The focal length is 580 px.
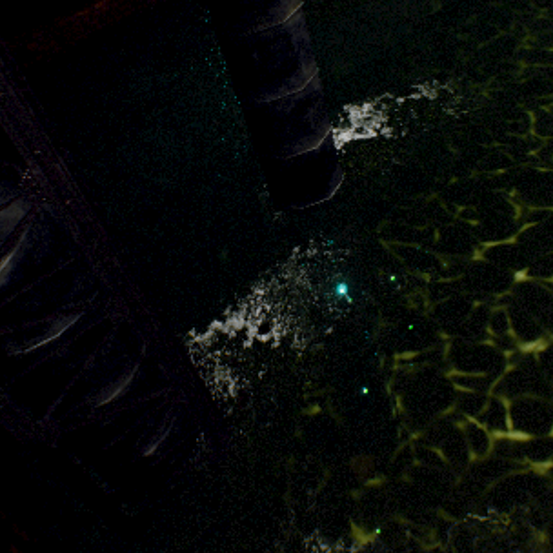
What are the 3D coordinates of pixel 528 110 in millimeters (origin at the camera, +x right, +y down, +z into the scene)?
(4741, -3180, 10666)

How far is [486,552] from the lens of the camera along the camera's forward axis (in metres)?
6.52

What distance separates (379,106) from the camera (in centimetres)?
1114

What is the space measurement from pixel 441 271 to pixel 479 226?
1093 mm

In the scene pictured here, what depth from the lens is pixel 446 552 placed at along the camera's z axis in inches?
256

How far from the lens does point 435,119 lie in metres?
10.9

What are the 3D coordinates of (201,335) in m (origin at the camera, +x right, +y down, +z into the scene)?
(-1.13, 0.80, 8.98)

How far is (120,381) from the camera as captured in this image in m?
2.80

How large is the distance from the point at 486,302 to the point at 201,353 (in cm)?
413

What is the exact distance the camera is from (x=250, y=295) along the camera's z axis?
9.35 meters

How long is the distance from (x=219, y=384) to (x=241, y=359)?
49cm

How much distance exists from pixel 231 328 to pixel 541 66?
8.11 metres

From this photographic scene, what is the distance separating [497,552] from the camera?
21.3 ft

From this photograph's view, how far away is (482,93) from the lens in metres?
11.1

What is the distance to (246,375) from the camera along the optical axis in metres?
8.36

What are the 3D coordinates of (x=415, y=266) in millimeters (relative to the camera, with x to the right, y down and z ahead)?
(2158, -235, 9227)
